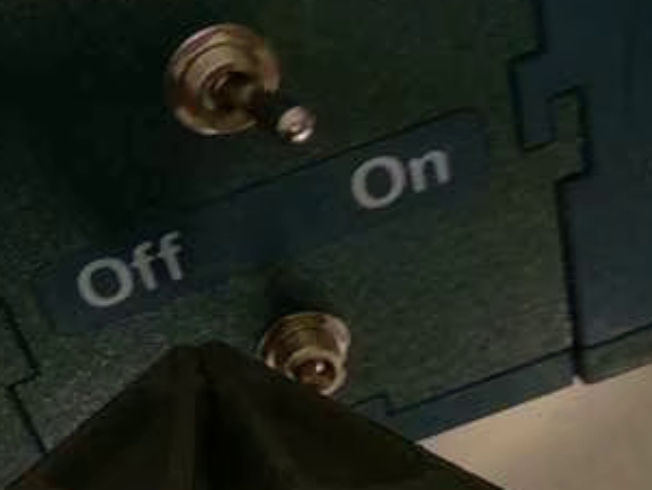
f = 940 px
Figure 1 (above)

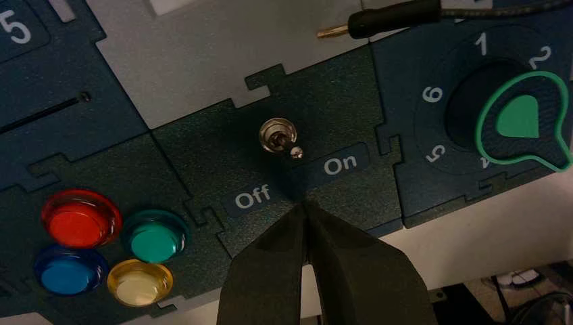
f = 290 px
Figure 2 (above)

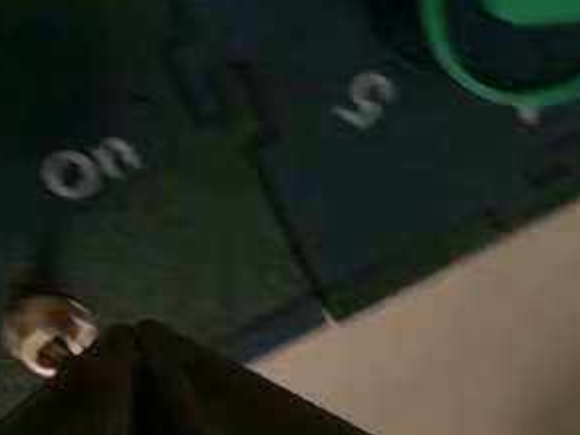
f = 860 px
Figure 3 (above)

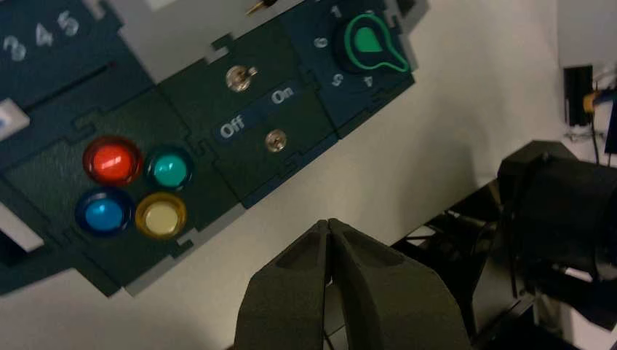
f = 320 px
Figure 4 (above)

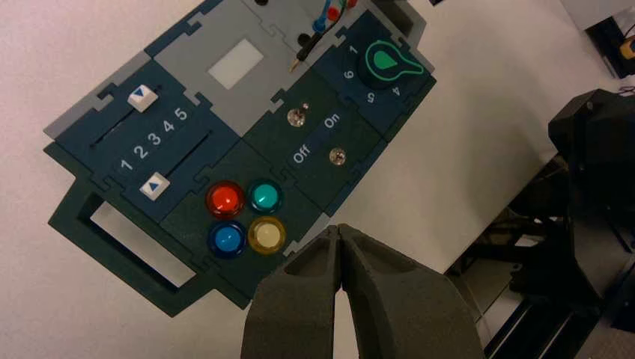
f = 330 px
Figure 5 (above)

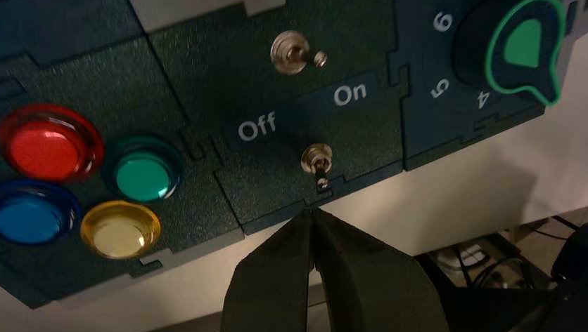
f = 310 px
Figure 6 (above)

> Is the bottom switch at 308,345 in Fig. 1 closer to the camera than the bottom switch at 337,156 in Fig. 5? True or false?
true
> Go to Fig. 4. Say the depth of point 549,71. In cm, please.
about 54.0 cm
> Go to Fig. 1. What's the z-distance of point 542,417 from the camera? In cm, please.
about 32.2 cm
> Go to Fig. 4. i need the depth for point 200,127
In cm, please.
about 22.1 cm
